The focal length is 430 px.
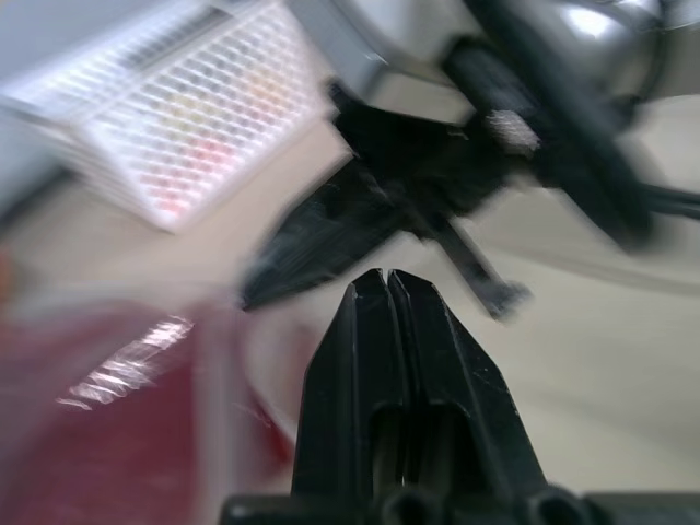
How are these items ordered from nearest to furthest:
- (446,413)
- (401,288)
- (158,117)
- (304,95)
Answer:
(446,413) < (401,288) < (158,117) < (304,95)

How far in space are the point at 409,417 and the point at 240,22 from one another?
407 mm

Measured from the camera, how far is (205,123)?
38.3 cm

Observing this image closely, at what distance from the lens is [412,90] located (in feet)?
0.324

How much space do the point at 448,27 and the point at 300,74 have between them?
1.266 ft

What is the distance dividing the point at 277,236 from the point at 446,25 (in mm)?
94

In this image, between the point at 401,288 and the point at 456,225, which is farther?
the point at 456,225

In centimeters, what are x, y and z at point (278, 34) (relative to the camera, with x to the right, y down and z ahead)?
(-6.8, -22.0, 40.8)

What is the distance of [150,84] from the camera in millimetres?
339

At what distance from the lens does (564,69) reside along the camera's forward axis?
0.302 feet

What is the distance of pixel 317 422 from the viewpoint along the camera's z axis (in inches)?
2.38

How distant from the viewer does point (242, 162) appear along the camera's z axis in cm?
42.3

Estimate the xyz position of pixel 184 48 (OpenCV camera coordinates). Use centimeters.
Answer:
(-13.5, -17.6, 34.8)

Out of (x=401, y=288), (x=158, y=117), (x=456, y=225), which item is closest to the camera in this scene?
(x=401, y=288)

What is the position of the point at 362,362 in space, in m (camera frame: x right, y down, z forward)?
(0.002, 0.015, 0.066)

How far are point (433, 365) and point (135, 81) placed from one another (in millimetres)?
354

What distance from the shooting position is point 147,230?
438 millimetres

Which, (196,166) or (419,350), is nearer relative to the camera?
(419,350)

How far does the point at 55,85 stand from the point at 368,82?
45.0 cm

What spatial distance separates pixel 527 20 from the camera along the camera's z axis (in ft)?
0.296

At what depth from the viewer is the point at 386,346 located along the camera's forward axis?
0.227 feet

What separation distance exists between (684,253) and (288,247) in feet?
0.765

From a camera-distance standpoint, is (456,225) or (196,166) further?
(196,166)
